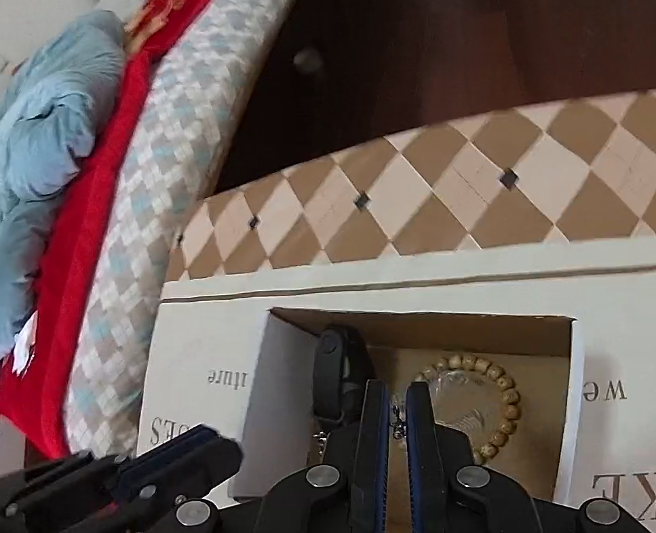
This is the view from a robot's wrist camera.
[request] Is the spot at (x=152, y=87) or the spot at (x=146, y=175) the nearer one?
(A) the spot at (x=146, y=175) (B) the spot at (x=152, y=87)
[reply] (A)
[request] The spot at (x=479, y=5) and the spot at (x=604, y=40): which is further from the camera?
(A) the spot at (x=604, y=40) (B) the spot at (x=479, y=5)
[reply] (B)
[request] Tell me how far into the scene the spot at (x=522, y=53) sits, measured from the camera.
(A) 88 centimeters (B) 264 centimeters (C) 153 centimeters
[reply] (A)
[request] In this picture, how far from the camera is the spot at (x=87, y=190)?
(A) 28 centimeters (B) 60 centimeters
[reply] (B)
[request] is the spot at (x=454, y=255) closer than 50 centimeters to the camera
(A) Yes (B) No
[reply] (A)
